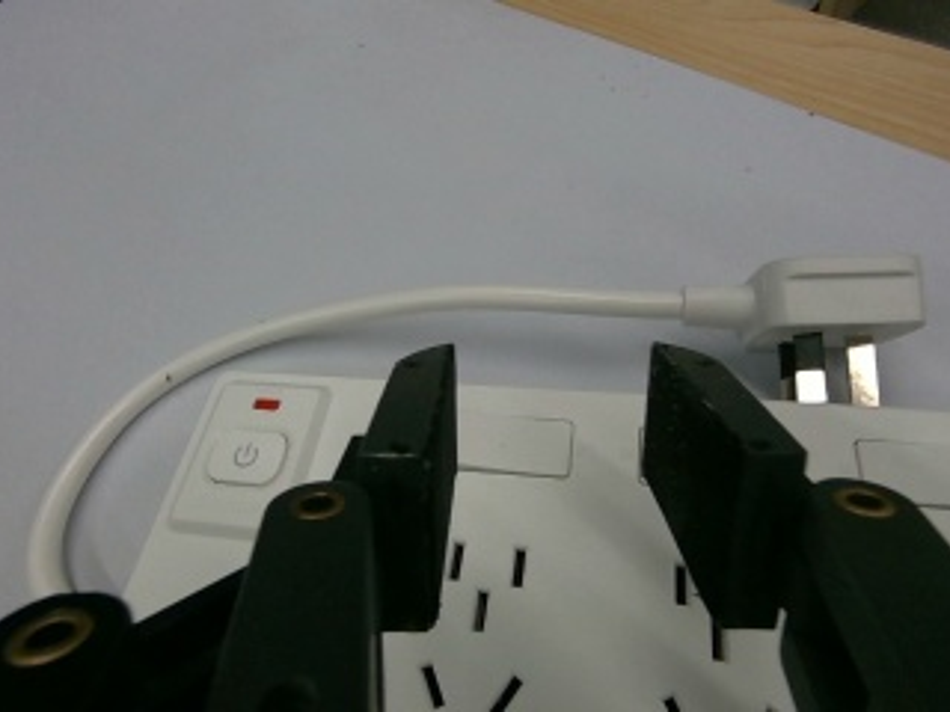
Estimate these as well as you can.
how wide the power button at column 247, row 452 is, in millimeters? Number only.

18

